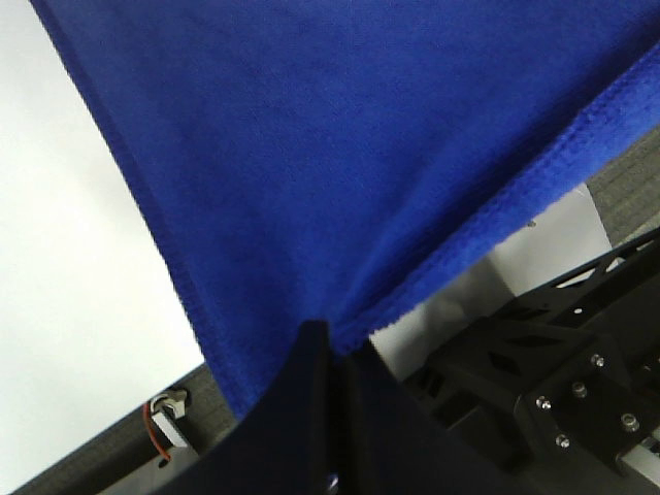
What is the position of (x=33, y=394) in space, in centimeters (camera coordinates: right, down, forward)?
(-16.8, 9.7, 29.3)

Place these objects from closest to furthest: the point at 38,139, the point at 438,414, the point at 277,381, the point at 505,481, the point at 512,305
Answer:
the point at 505,481 < the point at 277,381 < the point at 38,139 < the point at 438,414 < the point at 512,305

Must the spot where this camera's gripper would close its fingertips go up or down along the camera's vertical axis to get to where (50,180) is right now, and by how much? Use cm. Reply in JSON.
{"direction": "up", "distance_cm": 5.5}

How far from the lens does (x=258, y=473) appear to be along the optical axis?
0.063m

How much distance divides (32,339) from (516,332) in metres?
0.380

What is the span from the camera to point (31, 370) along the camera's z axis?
11.44 inches

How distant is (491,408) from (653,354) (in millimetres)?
180

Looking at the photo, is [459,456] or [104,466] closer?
[459,456]

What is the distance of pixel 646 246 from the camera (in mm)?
471

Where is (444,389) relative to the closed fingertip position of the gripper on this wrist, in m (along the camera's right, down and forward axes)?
(0.109, 0.121, 0.355)

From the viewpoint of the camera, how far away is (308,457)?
6.7 centimetres

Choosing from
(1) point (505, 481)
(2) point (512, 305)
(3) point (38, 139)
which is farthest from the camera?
(2) point (512, 305)

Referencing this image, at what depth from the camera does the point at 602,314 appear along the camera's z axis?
44.7cm

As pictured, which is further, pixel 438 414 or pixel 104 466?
pixel 104 466

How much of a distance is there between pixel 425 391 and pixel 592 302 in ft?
0.573

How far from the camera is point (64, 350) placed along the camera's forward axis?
0.293 metres

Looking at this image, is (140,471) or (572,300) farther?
(140,471)

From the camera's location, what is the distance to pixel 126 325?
0.300m

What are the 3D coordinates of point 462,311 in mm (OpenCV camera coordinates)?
(152, 98, 575)

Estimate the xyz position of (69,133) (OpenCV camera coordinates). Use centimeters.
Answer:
(-13.7, -4.9, 27.2)

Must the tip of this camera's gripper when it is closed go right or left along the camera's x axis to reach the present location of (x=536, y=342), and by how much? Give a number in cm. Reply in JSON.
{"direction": "right", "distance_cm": 17.2}

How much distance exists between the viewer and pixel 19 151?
0.877 ft

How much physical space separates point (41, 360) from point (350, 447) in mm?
274

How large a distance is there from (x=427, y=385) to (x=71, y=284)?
0.355 m

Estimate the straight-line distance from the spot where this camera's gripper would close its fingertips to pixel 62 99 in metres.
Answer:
0.224

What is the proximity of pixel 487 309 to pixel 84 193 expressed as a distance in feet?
1.489

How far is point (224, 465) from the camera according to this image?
6.5 centimetres
